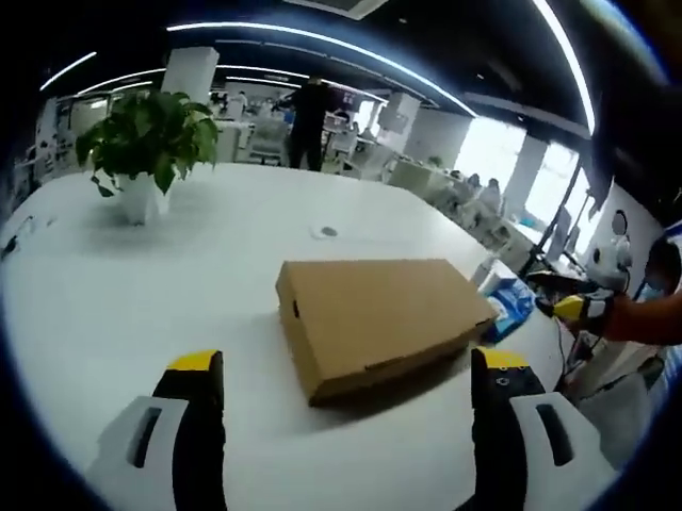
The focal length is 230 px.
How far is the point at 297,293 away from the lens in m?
0.23

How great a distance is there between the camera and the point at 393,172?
4.30m

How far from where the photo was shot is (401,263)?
0.34 metres

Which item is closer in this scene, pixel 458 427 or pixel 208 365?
pixel 208 365

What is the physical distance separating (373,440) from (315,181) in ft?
2.95

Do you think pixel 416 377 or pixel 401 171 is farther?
pixel 401 171

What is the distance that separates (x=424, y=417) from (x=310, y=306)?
0.687 ft

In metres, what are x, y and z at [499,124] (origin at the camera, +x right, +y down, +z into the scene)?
(3.454, -2.977, 3.686)

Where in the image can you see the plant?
[144, 144]

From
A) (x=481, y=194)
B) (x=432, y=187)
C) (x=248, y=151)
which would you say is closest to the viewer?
(x=248, y=151)

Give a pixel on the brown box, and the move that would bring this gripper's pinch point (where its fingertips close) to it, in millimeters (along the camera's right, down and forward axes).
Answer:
(384, 319), offset (40, 21, 107)

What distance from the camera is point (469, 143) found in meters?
4.42

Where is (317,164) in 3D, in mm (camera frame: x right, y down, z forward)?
(-428, -1165, 2780)

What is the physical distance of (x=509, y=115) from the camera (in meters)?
3.38

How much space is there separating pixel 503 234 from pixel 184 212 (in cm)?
371.8

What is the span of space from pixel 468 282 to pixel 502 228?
134.50 inches

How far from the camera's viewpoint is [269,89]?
4.75 m

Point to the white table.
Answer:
[117, 287]

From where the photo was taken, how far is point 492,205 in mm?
3156

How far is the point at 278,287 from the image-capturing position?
28.1 cm
